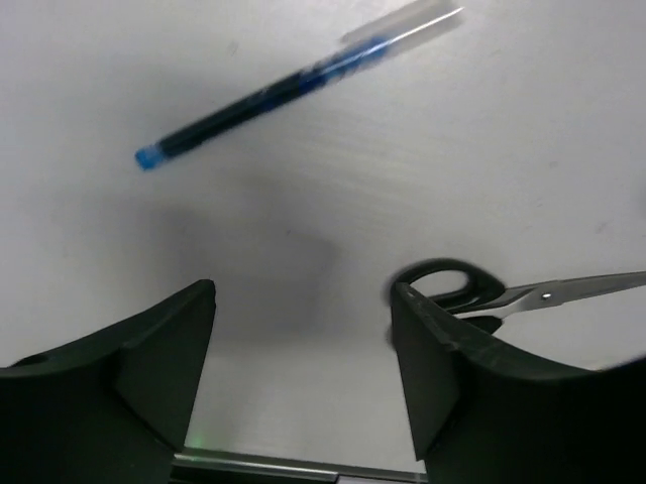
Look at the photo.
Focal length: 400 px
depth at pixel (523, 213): 7.7 inches
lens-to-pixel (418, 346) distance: 4.2 inches
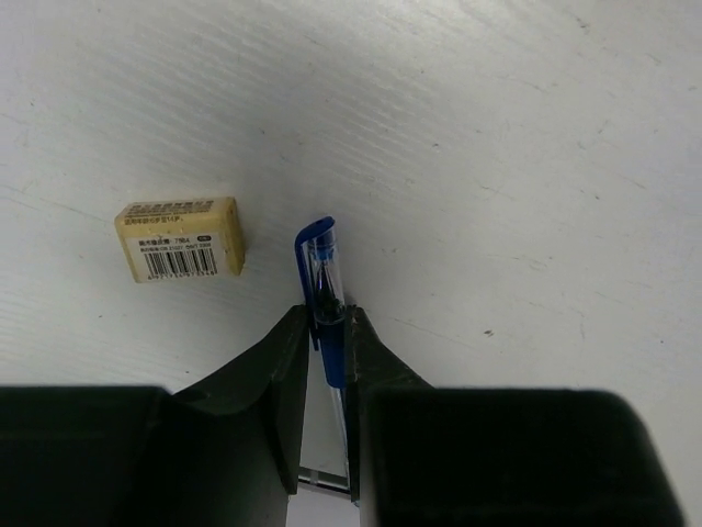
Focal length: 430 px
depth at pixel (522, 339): 6.4 inches
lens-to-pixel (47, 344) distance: 6.2 inches
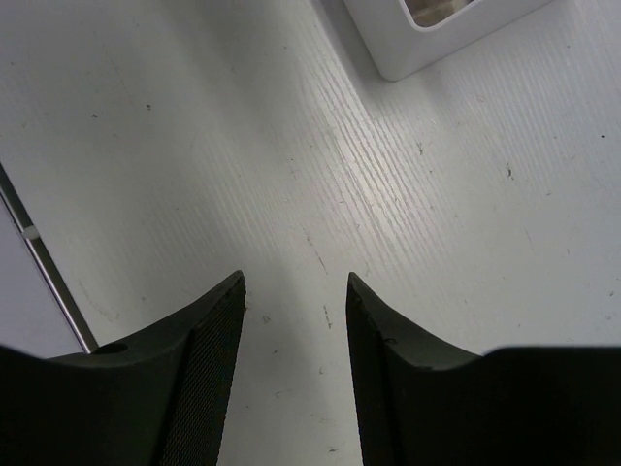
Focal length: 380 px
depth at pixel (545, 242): 10.0 inches
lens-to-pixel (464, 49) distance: 9.7 inches
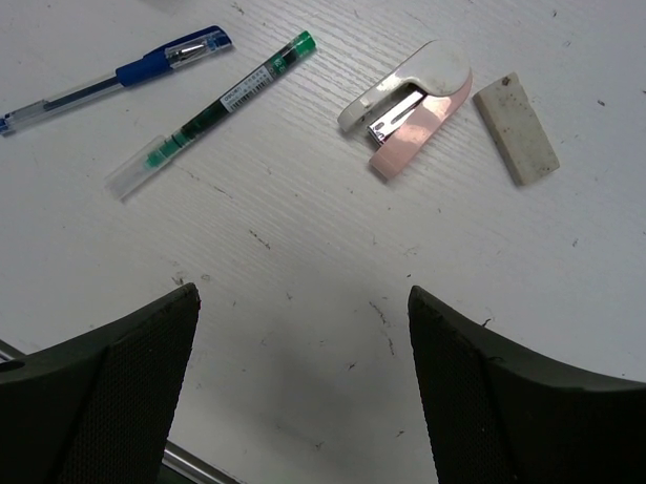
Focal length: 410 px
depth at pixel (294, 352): 9.6 inches
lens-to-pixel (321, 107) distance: 8.9 inches
